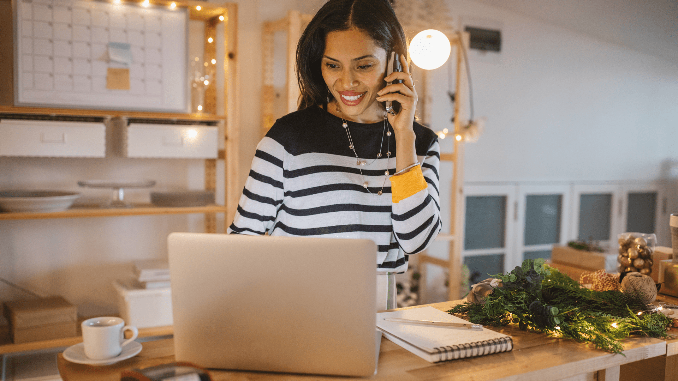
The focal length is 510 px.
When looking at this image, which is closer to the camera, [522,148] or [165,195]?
[165,195]

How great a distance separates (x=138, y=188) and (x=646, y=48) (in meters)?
3.97

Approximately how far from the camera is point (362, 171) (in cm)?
139

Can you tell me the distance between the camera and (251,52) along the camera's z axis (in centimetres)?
277

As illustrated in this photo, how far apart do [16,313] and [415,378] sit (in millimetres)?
1850

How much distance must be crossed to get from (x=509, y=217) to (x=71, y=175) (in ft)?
9.21

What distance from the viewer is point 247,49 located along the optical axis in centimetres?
276

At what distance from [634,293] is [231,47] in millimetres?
1907

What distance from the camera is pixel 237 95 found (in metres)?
2.40

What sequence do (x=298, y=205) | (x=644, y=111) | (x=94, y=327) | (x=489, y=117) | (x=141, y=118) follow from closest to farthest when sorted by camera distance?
(x=94, y=327) → (x=298, y=205) → (x=141, y=118) → (x=489, y=117) → (x=644, y=111)

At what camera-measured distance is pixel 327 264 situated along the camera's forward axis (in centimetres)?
78

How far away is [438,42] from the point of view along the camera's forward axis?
163cm

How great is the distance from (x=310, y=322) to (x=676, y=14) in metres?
3.91

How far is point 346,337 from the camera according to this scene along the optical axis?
80 cm

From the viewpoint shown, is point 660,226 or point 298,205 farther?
point 660,226

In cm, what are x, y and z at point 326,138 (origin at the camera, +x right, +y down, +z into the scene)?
(-3, -14, 140)

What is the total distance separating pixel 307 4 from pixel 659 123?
3.31 metres

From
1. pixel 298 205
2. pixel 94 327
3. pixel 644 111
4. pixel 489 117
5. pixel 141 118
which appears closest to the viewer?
pixel 94 327

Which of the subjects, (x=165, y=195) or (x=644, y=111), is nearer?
(x=165, y=195)

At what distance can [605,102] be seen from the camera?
4043mm

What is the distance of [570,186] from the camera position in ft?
12.9

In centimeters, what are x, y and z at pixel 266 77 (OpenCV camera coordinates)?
(-39, -62, 278)

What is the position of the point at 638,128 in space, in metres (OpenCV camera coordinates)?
(2.49, -0.52, 4.23)
